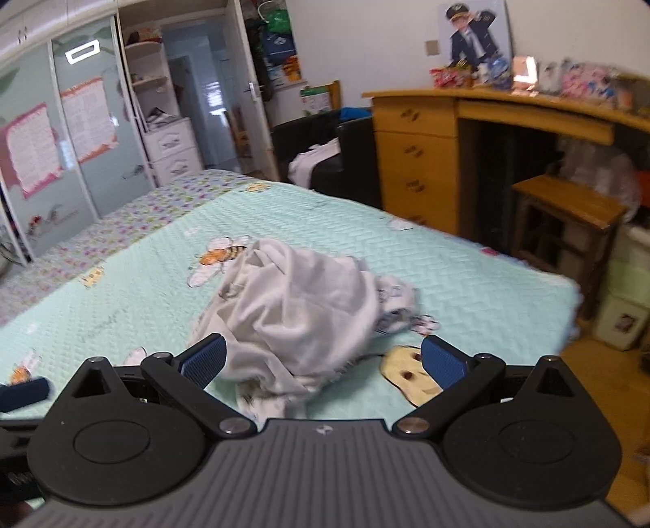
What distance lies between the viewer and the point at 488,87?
0.989 metres

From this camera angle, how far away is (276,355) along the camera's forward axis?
0.260 metres

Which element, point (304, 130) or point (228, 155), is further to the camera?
point (228, 155)

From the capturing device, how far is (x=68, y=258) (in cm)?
87.6

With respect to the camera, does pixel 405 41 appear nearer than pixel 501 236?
No

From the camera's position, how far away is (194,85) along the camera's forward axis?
11.561 feet

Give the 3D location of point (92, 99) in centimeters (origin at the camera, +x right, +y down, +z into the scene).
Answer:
(-178.4, -125.5, 151.5)

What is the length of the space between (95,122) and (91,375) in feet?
8.356

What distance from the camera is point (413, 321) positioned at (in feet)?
1.110

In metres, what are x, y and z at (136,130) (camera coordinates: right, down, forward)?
(-1.496, -1.047, 1.855)

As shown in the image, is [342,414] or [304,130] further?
[304,130]

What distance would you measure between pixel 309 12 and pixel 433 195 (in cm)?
179.9

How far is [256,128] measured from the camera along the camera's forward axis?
100.63 inches

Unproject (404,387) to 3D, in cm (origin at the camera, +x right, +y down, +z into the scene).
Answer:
(7.3, 11.6, 26.7)

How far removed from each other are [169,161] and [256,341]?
2.356 meters

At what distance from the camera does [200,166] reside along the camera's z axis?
2.243 m

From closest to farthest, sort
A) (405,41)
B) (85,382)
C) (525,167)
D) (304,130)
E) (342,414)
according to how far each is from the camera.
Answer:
1. (85,382)
2. (342,414)
3. (525,167)
4. (405,41)
5. (304,130)

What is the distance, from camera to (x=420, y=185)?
45.98 inches

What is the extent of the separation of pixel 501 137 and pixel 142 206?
4.875 ft

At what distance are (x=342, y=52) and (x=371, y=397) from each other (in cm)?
213.8

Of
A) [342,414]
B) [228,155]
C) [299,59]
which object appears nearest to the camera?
[342,414]

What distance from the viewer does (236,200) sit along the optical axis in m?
0.844

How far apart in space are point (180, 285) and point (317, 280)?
342 millimetres
